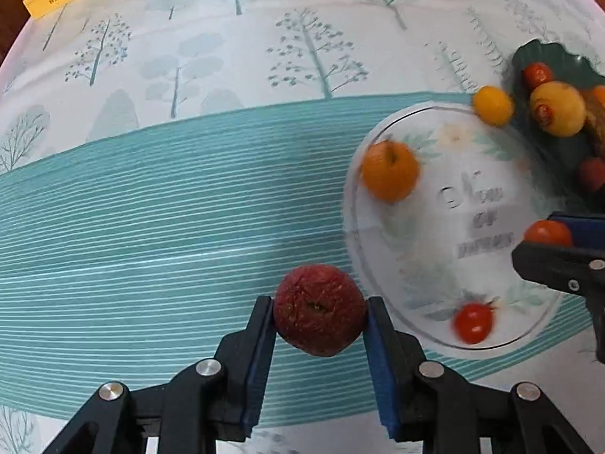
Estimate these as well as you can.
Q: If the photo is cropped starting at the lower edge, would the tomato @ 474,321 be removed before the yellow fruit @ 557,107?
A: Yes.
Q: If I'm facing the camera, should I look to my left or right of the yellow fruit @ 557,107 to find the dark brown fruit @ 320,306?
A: Right.
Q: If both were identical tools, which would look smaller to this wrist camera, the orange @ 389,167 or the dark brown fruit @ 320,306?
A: The orange.
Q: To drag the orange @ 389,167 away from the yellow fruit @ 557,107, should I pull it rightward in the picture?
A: No.
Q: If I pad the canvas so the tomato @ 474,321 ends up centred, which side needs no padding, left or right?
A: Left.
